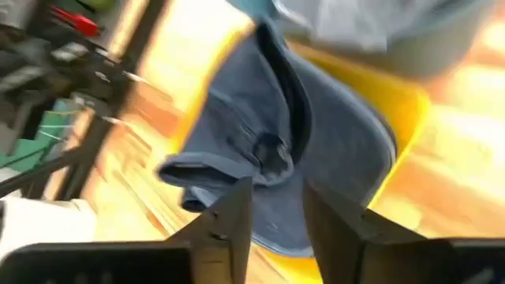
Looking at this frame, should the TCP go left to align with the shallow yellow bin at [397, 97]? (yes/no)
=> no
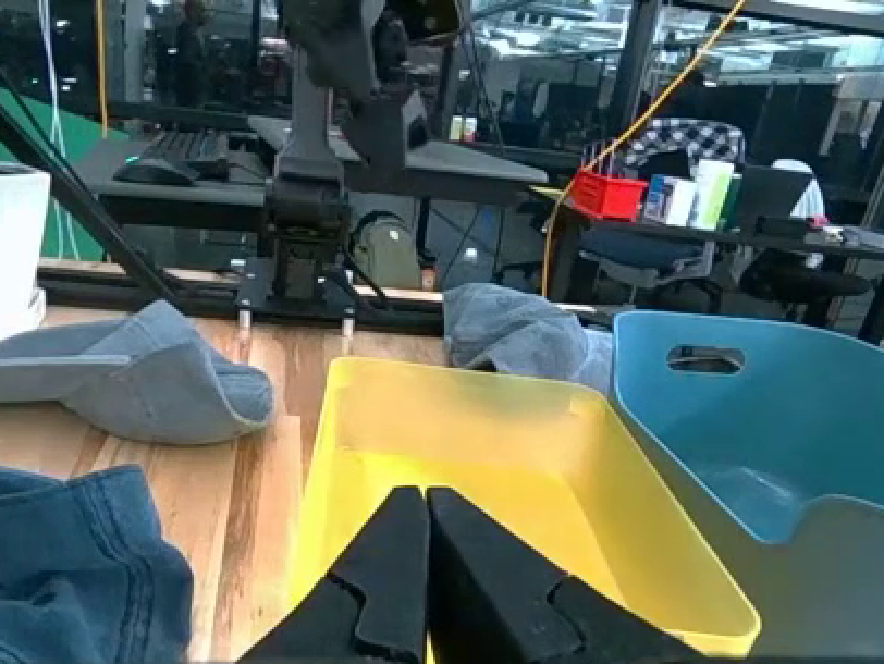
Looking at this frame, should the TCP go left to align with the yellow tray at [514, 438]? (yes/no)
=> no
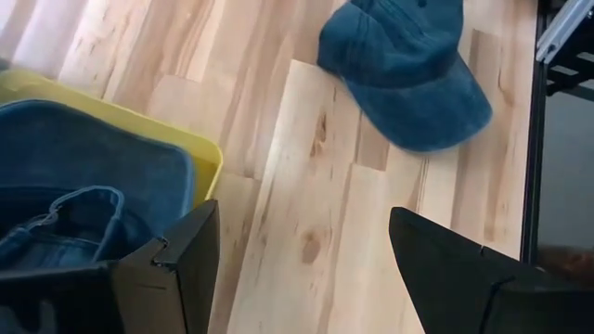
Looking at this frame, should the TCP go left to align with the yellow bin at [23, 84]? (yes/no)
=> yes
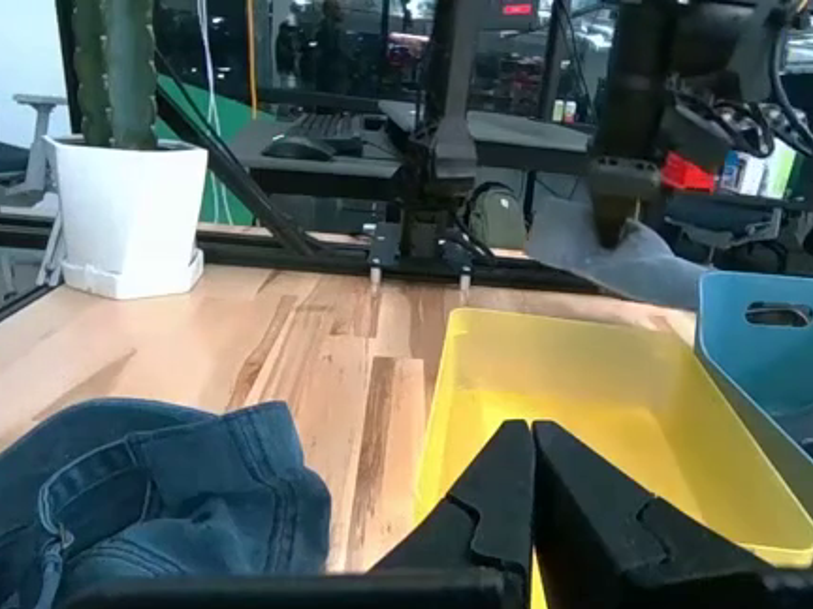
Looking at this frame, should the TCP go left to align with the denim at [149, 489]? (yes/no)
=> yes
